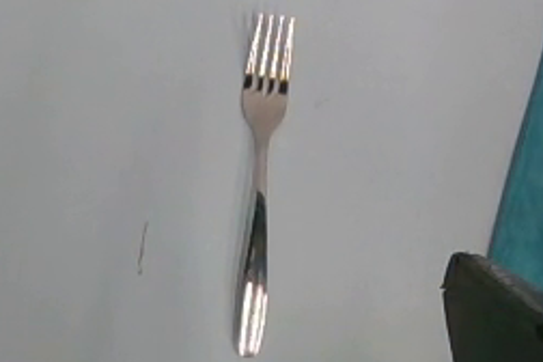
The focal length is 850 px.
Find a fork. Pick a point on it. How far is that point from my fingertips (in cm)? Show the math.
Where the fingertips would meet: pixel (197, 264), depth ≈ 14.9 cm
Fork: pixel (270, 52), depth ≈ 42.3 cm
Ahead = object depth − fingertip depth = 42.3 − 14.9 = 27.4 cm
Right of the fingertips ≈ 3.3 cm
Down from the fingertips ≈ -7.3 cm
Total distance = √(ahead² + right² + down²) = √(27.4² + 3.3² + (-7.3)²) = 28.5 cm
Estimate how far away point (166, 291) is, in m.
0.391
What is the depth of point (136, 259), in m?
0.393
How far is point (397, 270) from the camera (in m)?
0.410
